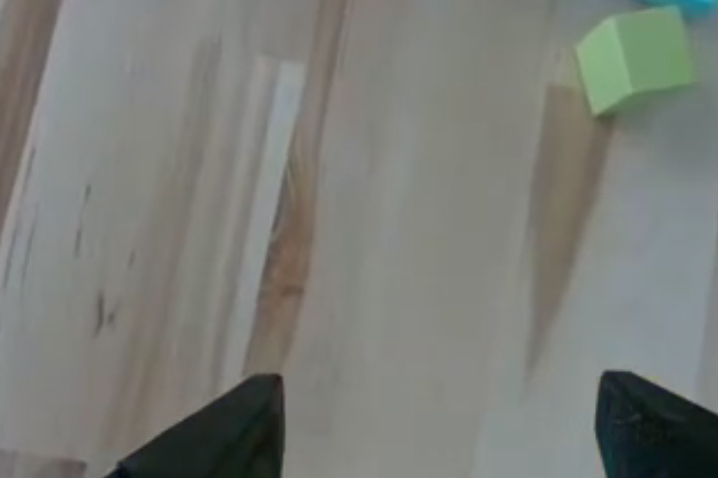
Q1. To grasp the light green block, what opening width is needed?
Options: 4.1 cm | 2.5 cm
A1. 4.1 cm

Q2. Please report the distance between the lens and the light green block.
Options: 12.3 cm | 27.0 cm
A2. 27.0 cm

